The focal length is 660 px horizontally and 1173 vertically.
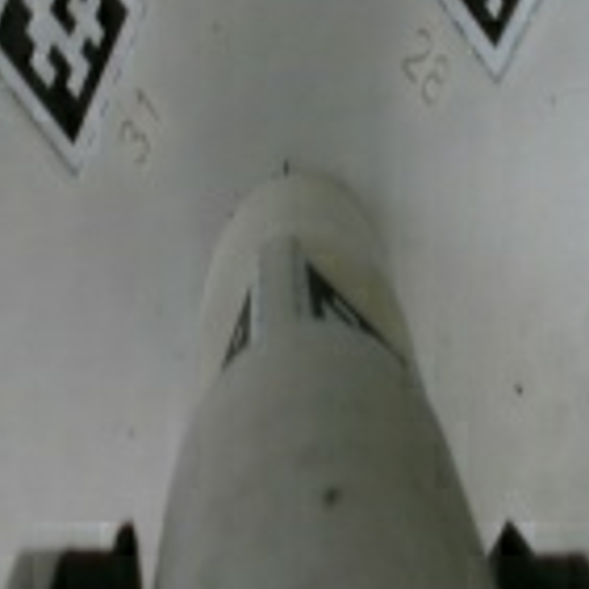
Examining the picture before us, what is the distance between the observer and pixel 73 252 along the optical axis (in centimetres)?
14.0

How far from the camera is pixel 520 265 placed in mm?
143

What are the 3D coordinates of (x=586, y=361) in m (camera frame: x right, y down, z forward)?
(0.063, 0.008, 0.146)

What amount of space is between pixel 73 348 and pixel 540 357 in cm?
10.2

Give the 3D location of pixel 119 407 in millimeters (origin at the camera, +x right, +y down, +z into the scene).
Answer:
(-39, 14, 146)

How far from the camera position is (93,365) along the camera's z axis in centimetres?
14.4

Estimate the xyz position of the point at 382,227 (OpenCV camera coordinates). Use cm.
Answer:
(1.9, -0.8, 14.1)

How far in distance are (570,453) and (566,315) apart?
0.059 feet

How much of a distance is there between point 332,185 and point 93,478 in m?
0.065

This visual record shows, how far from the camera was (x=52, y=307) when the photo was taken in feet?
0.466

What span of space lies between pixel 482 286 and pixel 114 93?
0.081 meters

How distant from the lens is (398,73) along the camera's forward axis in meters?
0.136

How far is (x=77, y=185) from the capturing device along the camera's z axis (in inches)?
5.44

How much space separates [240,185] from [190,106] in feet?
0.046

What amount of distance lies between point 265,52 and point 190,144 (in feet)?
0.063

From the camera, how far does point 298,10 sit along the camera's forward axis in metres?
0.134

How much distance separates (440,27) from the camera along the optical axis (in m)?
0.135

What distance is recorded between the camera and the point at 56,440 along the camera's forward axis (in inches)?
5.78
